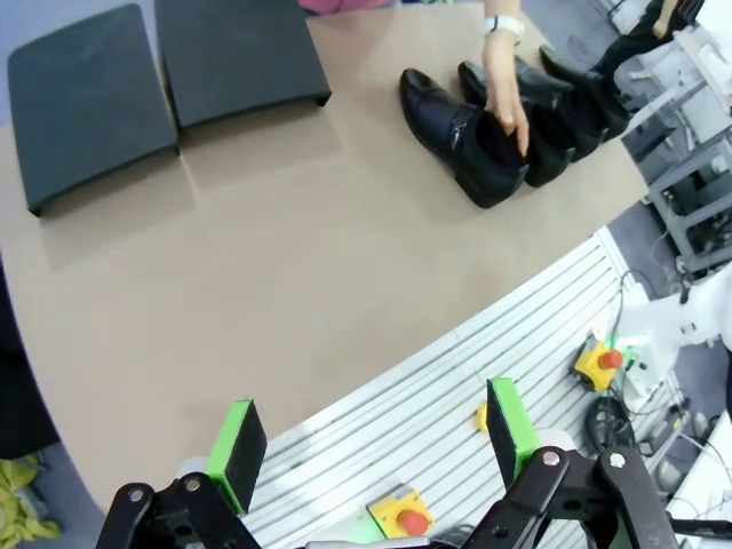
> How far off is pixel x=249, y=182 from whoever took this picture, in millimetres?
536 millimetres
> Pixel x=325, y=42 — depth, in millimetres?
641 millimetres
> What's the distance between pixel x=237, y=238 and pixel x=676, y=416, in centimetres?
105.0 centimetres
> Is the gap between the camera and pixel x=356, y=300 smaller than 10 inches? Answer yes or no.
no
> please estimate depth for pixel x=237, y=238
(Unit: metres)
0.511 metres
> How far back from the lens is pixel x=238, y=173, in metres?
0.534 metres
